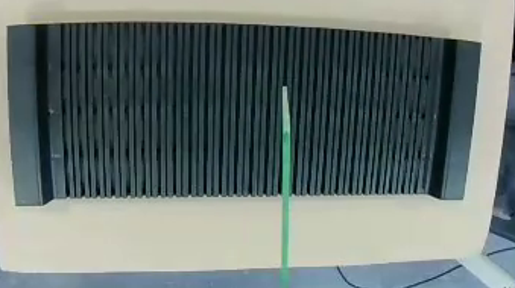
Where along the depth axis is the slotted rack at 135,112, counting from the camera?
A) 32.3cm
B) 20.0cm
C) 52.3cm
C
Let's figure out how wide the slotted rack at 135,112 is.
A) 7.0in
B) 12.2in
A
